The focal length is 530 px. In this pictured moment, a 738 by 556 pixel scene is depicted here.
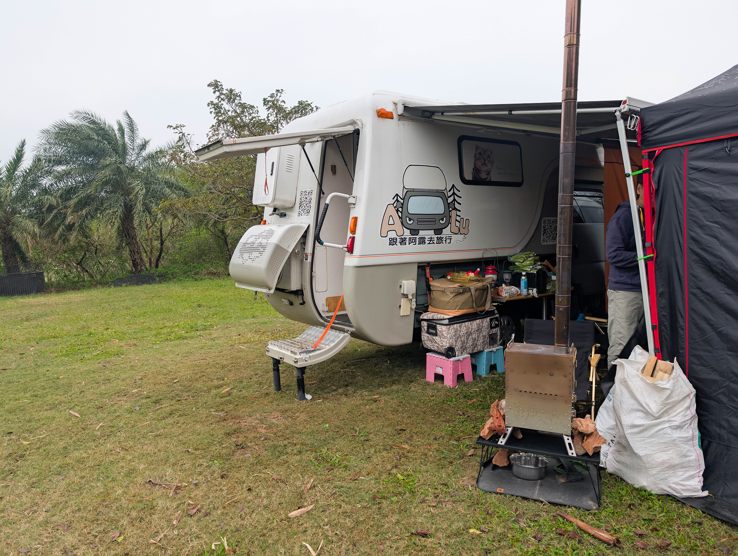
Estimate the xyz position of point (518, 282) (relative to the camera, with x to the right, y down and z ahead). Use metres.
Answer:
(1.75, 0.05, 6.24)

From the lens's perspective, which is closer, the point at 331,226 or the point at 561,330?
the point at 561,330

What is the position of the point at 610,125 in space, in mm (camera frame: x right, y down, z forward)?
(2054, -1291, 4531)

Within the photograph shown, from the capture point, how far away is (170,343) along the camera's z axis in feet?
26.1

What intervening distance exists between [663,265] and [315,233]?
318 centimetres

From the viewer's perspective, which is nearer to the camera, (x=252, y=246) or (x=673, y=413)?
(x=673, y=413)

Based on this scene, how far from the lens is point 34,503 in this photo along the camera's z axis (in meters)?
3.44

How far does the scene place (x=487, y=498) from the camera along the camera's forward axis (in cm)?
330

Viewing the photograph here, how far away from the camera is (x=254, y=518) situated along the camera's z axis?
320cm

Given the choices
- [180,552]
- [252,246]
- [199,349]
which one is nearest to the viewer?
[180,552]

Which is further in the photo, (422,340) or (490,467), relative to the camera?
(422,340)

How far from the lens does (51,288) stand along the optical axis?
1584 cm

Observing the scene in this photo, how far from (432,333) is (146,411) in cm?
289

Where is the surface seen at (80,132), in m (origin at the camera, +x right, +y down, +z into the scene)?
(-8.92, -4.49, 16.47)

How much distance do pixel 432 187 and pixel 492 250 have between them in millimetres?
1151

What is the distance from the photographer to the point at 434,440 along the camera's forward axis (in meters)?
4.18

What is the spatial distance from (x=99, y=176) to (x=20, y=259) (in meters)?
3.53

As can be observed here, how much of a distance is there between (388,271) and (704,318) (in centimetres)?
275

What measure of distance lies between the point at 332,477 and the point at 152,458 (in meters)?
1.45

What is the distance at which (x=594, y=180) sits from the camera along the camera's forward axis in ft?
25.4

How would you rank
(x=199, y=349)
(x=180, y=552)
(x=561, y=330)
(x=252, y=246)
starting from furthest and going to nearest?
(x=199, y=349), (x=252, y=246), (x=561, y=330), (x=180, y=552)

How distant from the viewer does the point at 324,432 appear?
4422 millimetres

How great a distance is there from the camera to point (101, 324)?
9.55 metres
